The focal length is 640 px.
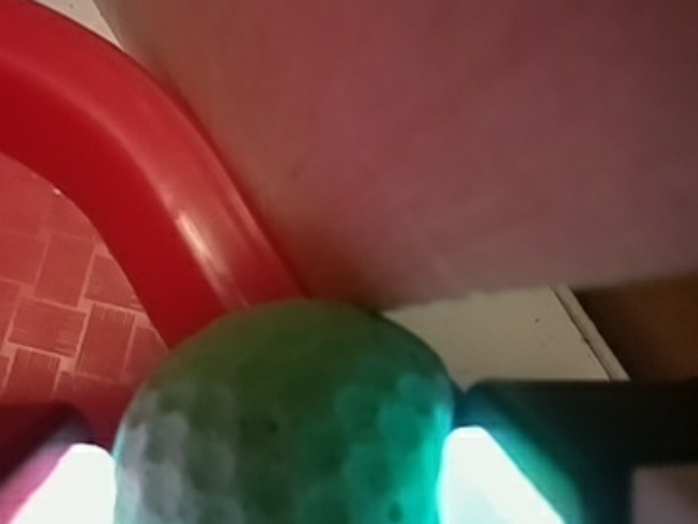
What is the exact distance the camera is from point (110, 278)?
0.262 feet

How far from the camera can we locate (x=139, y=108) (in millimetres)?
69

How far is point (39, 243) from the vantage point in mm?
78

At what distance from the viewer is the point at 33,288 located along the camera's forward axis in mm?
77

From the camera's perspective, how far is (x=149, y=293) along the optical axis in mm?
78

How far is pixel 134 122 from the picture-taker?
0.225 feet

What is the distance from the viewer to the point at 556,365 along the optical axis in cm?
10.7

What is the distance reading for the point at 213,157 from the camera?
7.1cm
